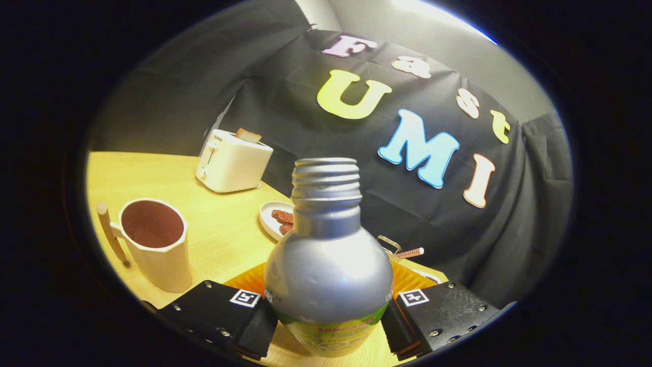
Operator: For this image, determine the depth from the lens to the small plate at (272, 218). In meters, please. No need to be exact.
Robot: 0.37 m
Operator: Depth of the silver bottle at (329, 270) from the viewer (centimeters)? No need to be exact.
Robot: 6 cm
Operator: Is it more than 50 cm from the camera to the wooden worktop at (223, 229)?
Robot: nope
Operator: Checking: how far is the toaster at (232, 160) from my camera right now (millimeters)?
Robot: 343 mm
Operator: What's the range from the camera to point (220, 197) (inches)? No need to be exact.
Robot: 14 in
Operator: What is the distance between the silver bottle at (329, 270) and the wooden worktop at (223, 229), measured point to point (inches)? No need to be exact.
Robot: 11 in
